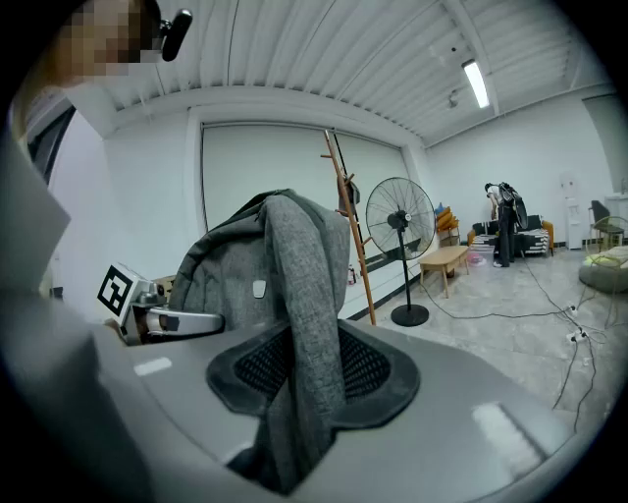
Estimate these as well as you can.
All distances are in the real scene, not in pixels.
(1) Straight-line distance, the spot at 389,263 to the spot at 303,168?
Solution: 6.5 feet
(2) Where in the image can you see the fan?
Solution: 401,221
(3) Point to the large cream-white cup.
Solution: I can't find the large cream-white cup in this picture.
